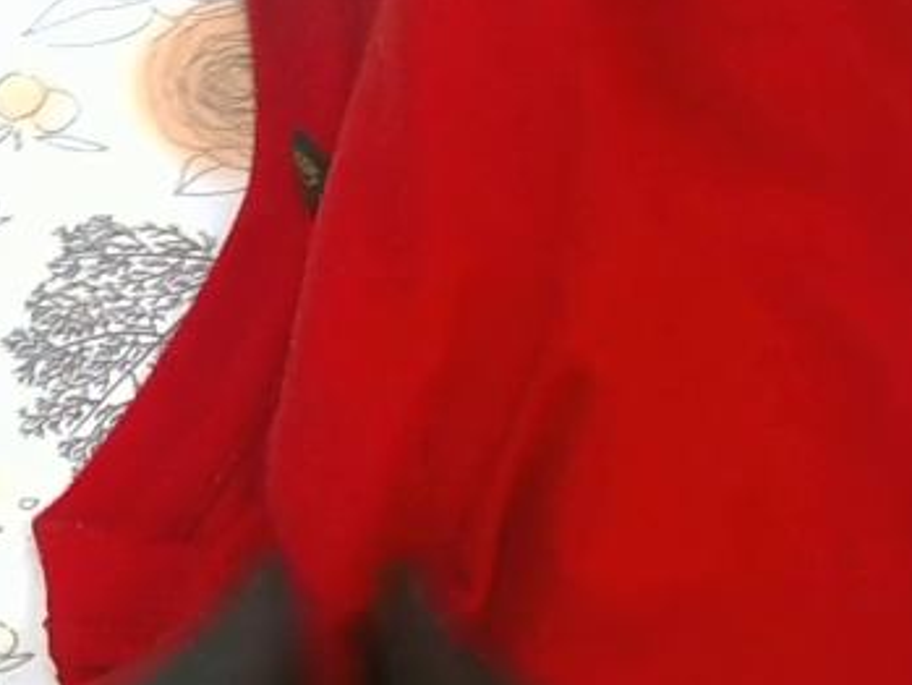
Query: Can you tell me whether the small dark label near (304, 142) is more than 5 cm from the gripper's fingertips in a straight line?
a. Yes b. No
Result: a
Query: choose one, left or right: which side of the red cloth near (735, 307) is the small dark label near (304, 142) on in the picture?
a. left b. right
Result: a
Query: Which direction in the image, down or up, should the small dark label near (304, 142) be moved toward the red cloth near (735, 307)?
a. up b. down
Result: b
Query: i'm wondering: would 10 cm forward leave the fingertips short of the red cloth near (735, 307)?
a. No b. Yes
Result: a
